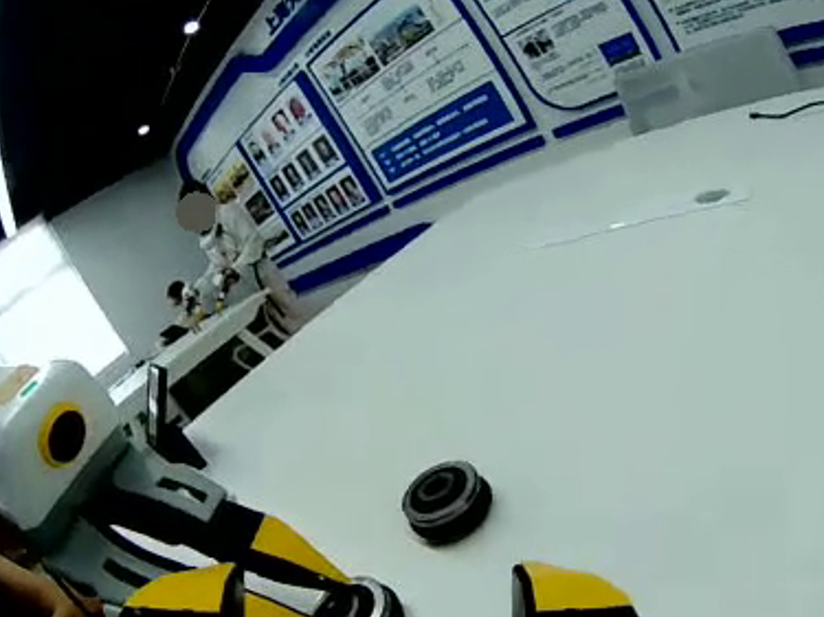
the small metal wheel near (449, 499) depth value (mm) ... 209
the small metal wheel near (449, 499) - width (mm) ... 41
